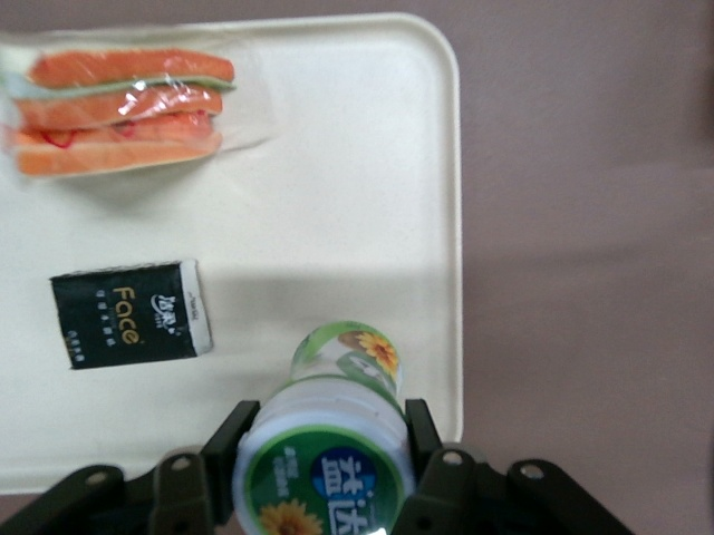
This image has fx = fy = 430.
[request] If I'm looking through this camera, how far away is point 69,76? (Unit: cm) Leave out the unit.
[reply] 15
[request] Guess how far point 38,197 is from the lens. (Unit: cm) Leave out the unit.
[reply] 25
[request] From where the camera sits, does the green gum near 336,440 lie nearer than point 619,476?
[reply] yes
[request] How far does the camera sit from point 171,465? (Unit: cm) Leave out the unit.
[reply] 10
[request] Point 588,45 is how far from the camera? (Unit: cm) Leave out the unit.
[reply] 23
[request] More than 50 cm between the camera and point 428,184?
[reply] no
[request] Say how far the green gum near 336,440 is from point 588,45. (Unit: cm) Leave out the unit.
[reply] 25
